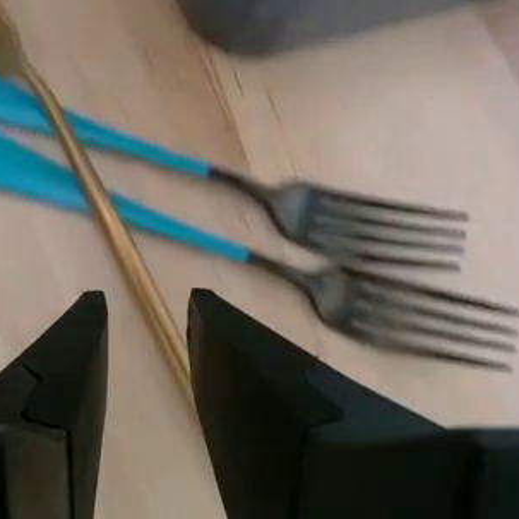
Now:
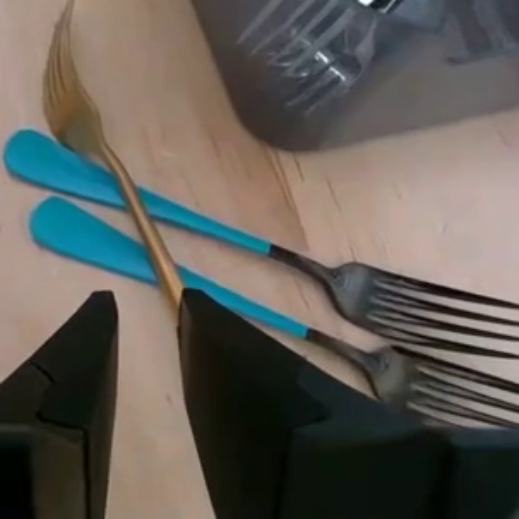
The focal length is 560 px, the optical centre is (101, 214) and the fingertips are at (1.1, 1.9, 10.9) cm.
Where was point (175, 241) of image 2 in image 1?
[107, 167]
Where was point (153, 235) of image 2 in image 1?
[83, 162]
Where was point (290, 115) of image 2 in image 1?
[238, 14]
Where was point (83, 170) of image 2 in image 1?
[6, 94]
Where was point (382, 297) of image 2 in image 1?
[326, 216]
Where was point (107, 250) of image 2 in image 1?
[34, 181]
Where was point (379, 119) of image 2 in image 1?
[331, 18]
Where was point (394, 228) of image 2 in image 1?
[338, 140]
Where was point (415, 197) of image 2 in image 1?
[360, 107]
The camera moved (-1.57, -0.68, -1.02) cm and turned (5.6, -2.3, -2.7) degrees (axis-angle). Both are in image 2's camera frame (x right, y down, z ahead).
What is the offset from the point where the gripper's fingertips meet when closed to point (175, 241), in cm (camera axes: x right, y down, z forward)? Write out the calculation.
In image 1: (107, 167)
Lens distortion: small
Corrected for the turn = (107, 167) rotated by (-5.6, 2.3, 2.7) degrees = (130, 223)
Shift in x = 130 − 175 = -45 px
Pixels from centre = 130 − 101 = 29 px
Depth = (focal length × move right − pixels from centre × move ahead) / shift = (560 × (-1.57) − 29 × (-1.02)) / (-45) = (-879.2 − (-29.58)) / (-45) = -849.62 / (-45) = 18.9 cm
Right of the camera = (x − centre x) × depth / focal length = (175 − 101) × 18.9 / 560 = 2.5 cm
Down from the camera = (y − centre y) × depth / focal length = (241 − 214) × 18.9 / 560 = 0.9 cm
From the fingertips = (right, down, depth) − fingertips = (2.5, 0.9, 18.9) − (1.1, 1.9, 10.9) = (1.4, -1.0, 8.0) cm
Would closing now pinch that exact spot? no
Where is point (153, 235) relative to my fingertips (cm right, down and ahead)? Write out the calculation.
In image 1: (83, 162)
Lens distortion: small
Corrected for the turn = (83, 162) rotated by (-5.6, 2.3, 2.7) degrees = (107, 217)
Shift in x = 107 − 153 = -46 px
Pixels from centre = 107 − 101 = 6 px
Depth = (focal length × move right − pixels from centre × move ahead) / shift = (560 × (-1.57) − 6 × (-1.02)) / (-46) = (-879.2 − (-6.12)) / (-46) = -873.08 / (-46) = 19.0 cm
Right of the camera = (x − centre x) × depth / focal length = (153 − 101) × 19.0 / 560 = 1.8 cm
Down from the camera = (y − centre y) × depth / focal length = (235 − 214) × 19.0 / 560 = 0.7 cm
From the fingertips = (right, down, depth) − fingertips = (1.8, 0.7, 19.0) − (1.1, 1.9, 10.9) = (0.7, -1.2, 8.1) cm
Would closing now pinch that exact spot? no
